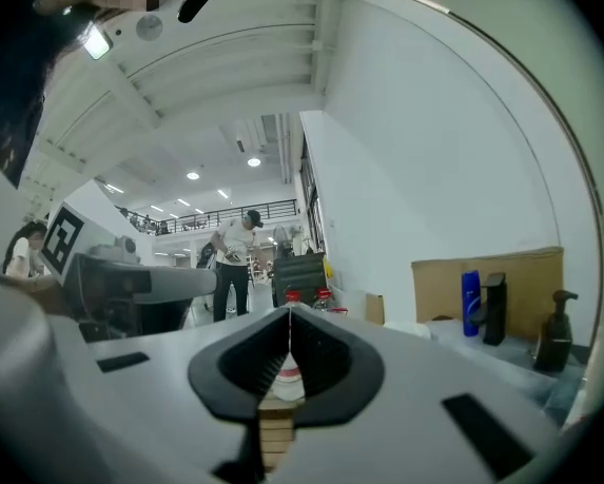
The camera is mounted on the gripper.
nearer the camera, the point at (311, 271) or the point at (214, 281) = the point at (214, 281)
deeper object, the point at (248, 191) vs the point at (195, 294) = the point at (248, 191)
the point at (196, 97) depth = 1.09 metres
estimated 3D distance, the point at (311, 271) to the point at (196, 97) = 2.21 metres
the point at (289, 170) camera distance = 5.97 metres
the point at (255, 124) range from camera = 3.95 metres
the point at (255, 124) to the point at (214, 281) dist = 5.39 metres
